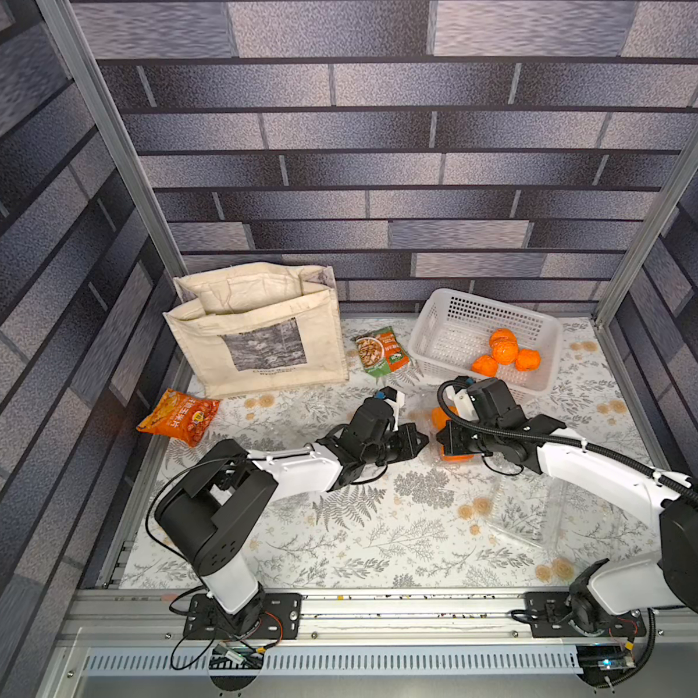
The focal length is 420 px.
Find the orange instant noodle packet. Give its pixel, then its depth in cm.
(178, 415), 97.4 cm
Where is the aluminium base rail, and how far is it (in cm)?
(417, 632), 74.9 cm
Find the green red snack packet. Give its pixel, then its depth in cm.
(380, 352), 112.5 cm
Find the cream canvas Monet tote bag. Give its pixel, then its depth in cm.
(244, 328), 87.1 cm
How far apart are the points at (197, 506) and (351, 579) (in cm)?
43.5
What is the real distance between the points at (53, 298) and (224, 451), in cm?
46.8
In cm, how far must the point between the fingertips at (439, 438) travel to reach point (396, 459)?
11.7
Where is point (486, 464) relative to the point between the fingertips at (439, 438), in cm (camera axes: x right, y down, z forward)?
6.9, 2.5, -11.4
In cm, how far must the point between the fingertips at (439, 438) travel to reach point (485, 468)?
14.0
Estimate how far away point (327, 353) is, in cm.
101.7
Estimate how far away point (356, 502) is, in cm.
89.4
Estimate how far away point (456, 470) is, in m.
0.941
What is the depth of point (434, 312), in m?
1.153
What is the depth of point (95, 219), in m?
0.826
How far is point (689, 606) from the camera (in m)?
0.461
